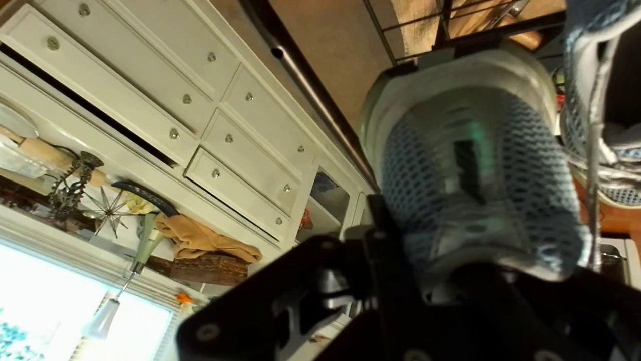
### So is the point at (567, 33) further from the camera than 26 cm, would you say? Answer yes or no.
no

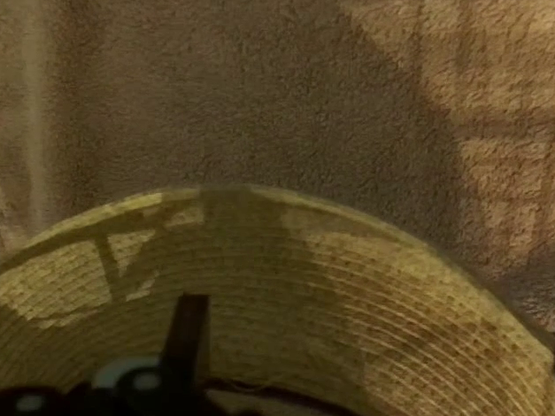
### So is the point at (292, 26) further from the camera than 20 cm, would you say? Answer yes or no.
yes

